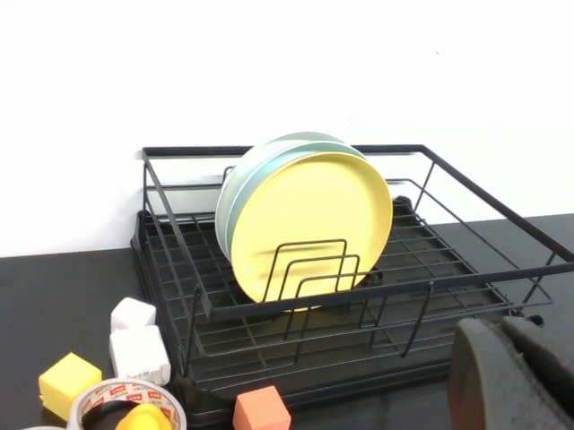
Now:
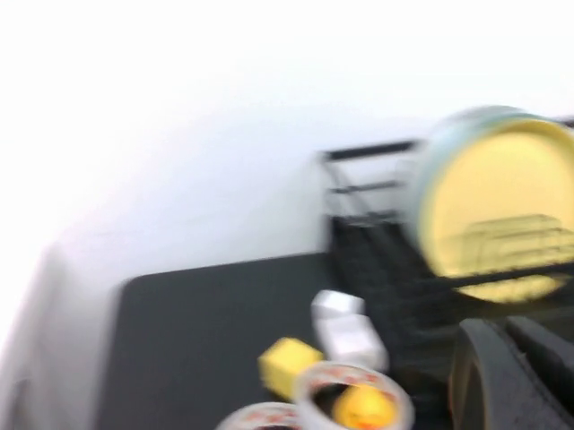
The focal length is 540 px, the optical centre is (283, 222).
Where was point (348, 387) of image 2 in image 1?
[127, 406]
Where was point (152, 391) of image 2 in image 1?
out of view
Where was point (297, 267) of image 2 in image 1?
[101, 263]
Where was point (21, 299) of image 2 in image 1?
out of view
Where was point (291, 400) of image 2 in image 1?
[64, 420]
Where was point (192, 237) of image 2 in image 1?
out of view
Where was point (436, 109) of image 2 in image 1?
[264, 122]
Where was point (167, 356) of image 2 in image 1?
out of view
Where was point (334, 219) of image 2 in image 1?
[149, 216]
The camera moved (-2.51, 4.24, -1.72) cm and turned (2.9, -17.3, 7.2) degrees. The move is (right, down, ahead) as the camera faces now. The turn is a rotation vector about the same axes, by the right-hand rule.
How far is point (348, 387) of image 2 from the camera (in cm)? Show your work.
Same point in image 1: (127, 406)
Lens distortion: small
Corrected for the turn = (127, 406) rotated by (-2.9, 17.3, -7.2) degrees = (318, 438)
Disparity in y = 438 - 387 = 51 px
Pixels from centre = 438 - 222 = 216 px
Depth = (focal length × move down - pixels from centre × move ahead) / disparity = (540 × 4.24 - 216 × (-1.72)) / 51 = (2289.6 - (-371.52)) / 51 = 2661.12 / 51 = 52.2 cm
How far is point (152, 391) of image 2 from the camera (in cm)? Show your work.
Same point in image 1: out of view, so can't triangulate
Depth by eye ≈ 54.4 cm
